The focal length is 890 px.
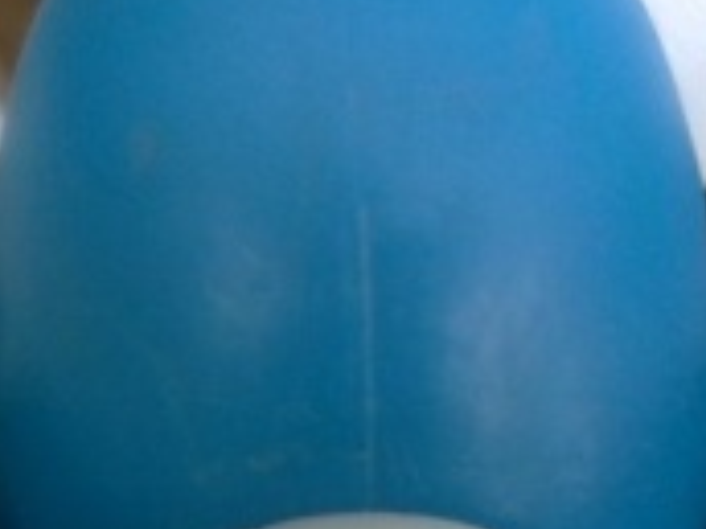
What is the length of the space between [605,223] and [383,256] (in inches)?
0.68

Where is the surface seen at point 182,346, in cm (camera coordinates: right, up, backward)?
(-1.2, -0.6, -6.4)

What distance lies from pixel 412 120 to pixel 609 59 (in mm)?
18

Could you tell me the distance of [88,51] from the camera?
0.070 m

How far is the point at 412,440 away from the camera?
0.064 m

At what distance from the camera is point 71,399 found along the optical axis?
0.215ft

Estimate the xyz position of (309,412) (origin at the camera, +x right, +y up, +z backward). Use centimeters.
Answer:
(-0.3, -1.0, -6.4)

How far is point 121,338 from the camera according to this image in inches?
2.55

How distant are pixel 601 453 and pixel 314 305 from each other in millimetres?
23

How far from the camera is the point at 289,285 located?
0.212ft

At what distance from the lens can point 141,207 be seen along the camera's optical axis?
6.5 centimetres

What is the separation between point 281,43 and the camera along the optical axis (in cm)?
6.7

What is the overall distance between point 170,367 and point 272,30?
0.027 meters

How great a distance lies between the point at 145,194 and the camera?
0.066 m

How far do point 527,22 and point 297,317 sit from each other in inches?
1.17

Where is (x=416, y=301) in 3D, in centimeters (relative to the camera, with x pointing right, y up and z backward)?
(0.4, -0.2, -6.5)

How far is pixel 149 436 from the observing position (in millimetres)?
64
